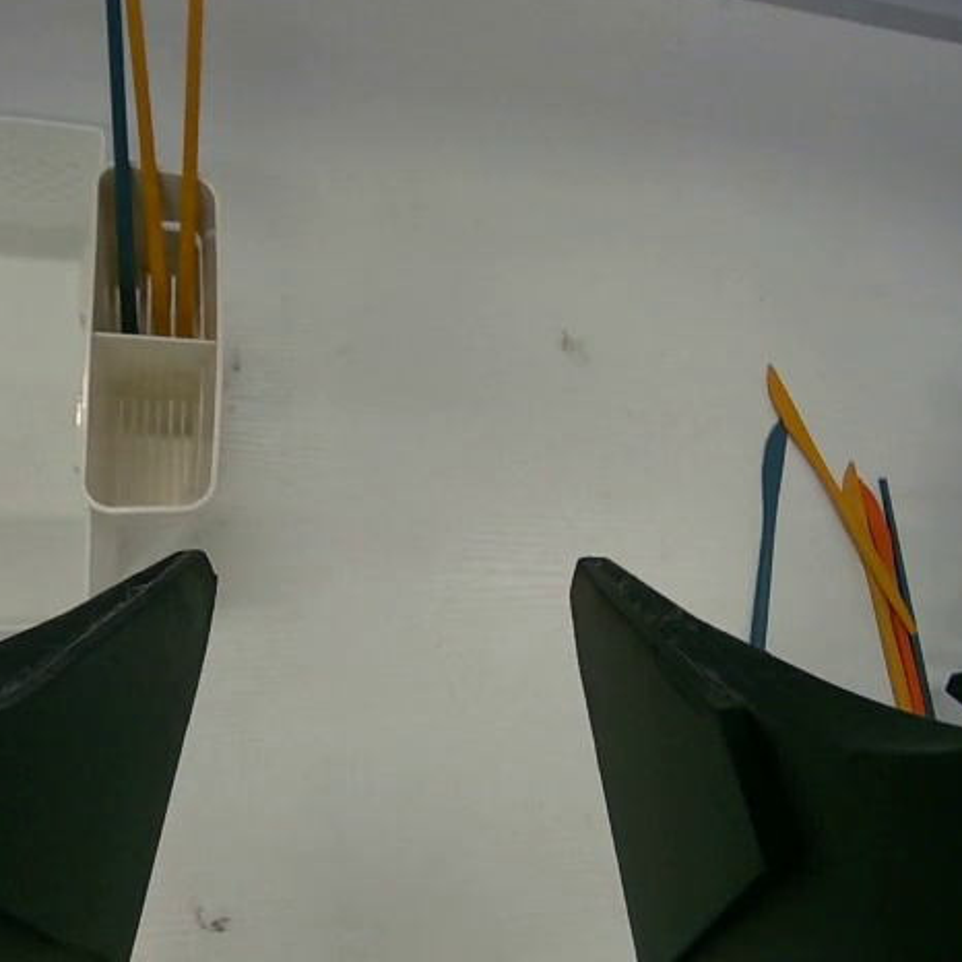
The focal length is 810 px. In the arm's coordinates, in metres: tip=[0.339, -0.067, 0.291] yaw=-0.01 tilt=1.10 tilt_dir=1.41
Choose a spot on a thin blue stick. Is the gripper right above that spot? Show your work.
Thin blue stick: at (775, 446)
Where the gripper would land: (261, 611)
Offset right in the image ≈ 0.308 m
Offset up in the image ≈ 0.102 m
Image right, in the arm's axes = (cos(yaw), sin(yaw)) = (cos(-0.01), sin(-0.01)) = (1.000, -0.010)
Image up, in the arm's axes = (-sin(yaw), cos(yaw)) = (0.010, 1.000)
Move = offset right × image right + offset up × image up = 0.308 × (1.000, -0.010) + 0.102 × (0.010, 1.000) = (0.309, 0.099) m
Goal = tip + move = (0.339, -0.067) + (0.309, 0.099) = (0.648, 0.032) m
Distance to move = √(0.309² + 0.099²) = 0.324 m
Lined up (within 0.02 m)? 0.324 ≥ 0.02, so no
